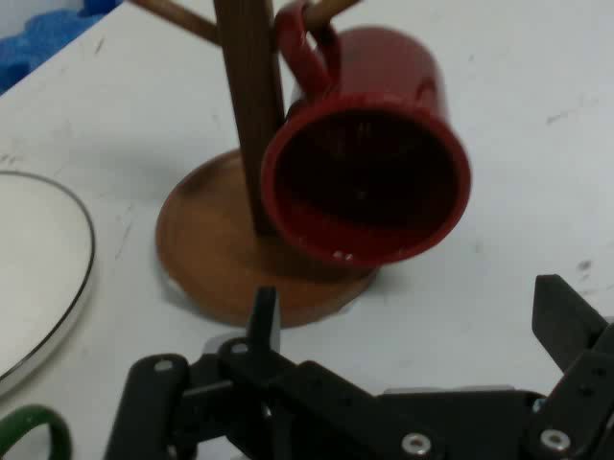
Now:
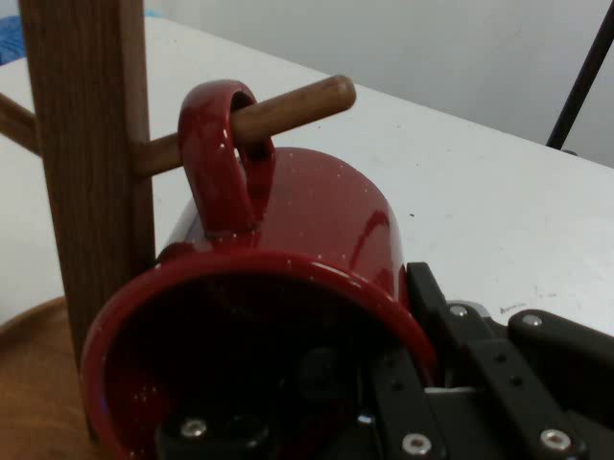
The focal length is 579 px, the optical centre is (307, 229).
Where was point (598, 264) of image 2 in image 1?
out of view
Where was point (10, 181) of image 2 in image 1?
[159, 91]
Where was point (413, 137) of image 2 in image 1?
out of view
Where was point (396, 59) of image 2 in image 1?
out of view
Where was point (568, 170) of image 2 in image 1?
out of view
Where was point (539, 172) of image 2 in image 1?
out of view
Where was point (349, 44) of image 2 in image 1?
out of view
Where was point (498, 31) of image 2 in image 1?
out of view
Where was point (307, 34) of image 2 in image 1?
out of view
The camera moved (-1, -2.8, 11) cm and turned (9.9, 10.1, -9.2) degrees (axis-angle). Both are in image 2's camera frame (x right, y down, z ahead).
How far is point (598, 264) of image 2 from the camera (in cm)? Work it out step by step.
Match in image 1: out of view, so can't triangulate
Estimated depth ≈ 42.5 cm
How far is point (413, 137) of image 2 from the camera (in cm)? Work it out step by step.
Match in image 1: out of view, so can't triangulate
Estimated depth ≈ 53.7 cm
